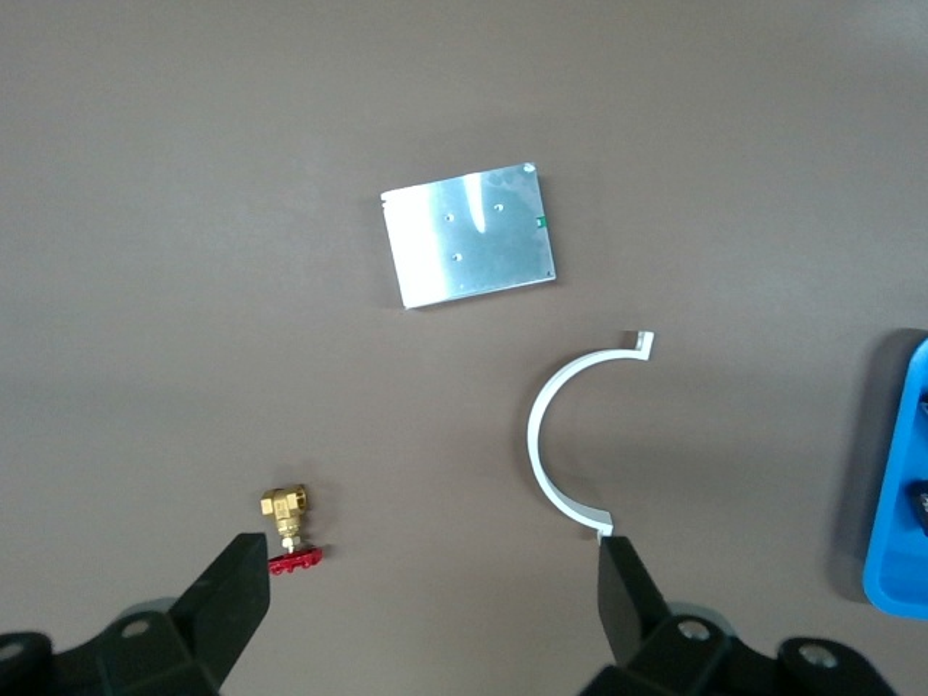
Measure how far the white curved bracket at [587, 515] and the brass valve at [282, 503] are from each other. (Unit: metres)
0.280 m
